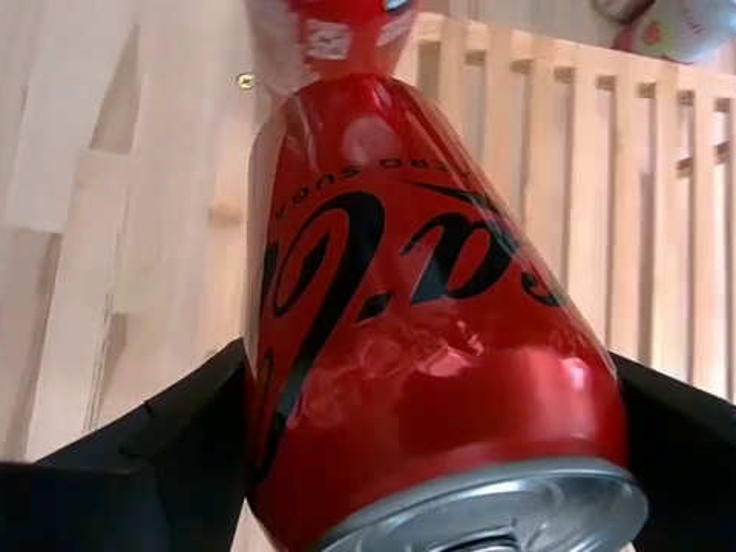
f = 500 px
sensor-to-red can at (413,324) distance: 0.068 m
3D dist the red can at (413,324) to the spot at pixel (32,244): 0.411 m
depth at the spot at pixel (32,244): 0.383 m
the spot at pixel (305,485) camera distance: 0.065 m
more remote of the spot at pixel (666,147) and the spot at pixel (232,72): The spot at pixel (232,72)
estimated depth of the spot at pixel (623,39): 0.468 m
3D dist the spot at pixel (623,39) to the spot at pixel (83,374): 0.560 m
